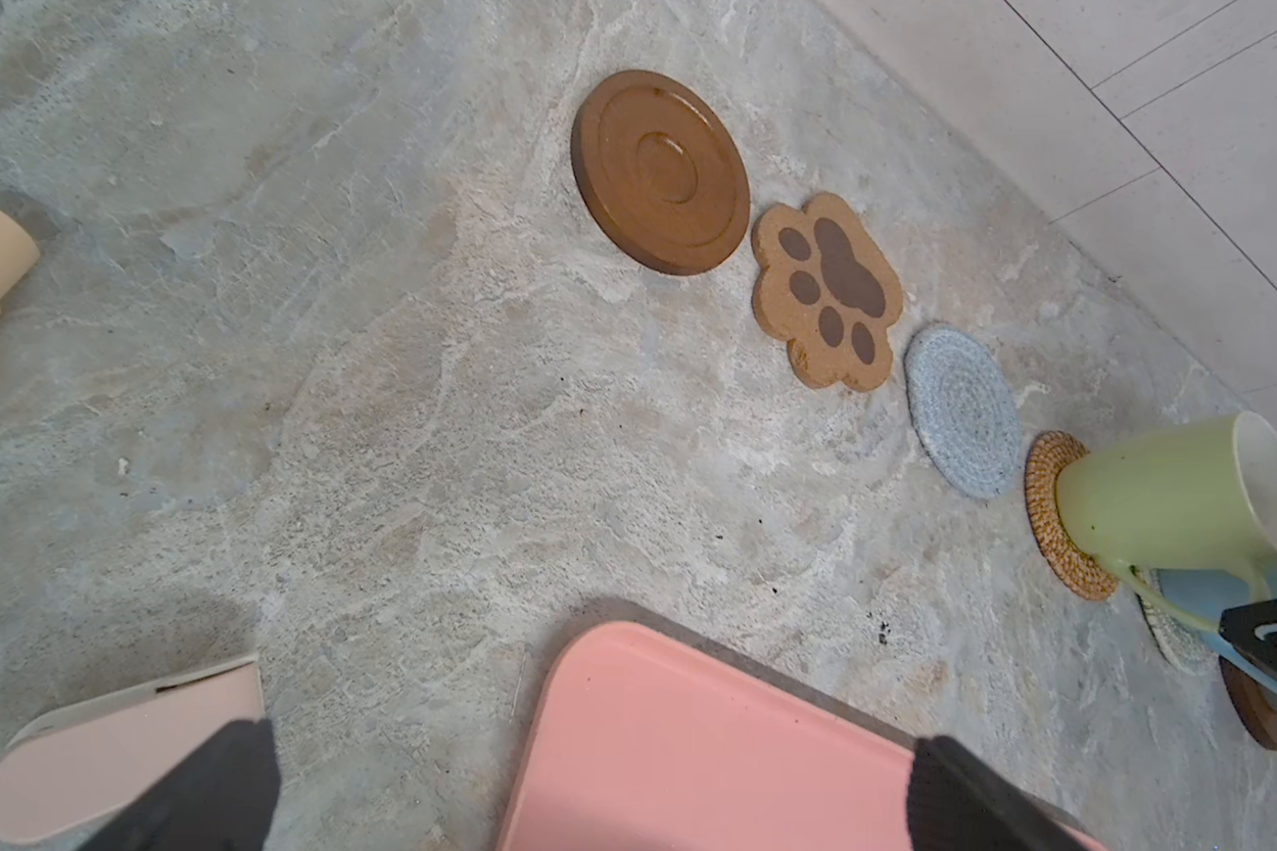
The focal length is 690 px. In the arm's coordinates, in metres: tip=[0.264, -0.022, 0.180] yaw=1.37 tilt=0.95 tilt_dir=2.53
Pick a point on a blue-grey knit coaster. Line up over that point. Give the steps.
Blue-grey knit coaster: at (964, 418)
Going straight down, the gripper lands at: (353, 679)
Gap right in the image ≈ 0.362 m
Gap up in the image ≈ 0.135 m
Image right, in the arm's axes = (cos(yaw), sin(yaw)) = (cos(1.37), sin(1.37)) = (0.199, 0.980)
Image up, in the arm's axes = (-sin(yaw), cos(yaw)) = (-0.980, 0.199)
Move = gap right * image right + gap up * image up = 0.362 * (0.199, 0.980) + 0.135 * (-0.980, 0.199) = (-0.060, 0.382) m
New position = tip + move = (0.264, -0.022) + (-0.060, 0.382) = (0.204, 0.360) m
Length of the move = sqrt((-0.060)^2 + 0.382^2) = 0.387 m
Lined up already (within 0.02 m)? 0.387 >= 0.02, so no
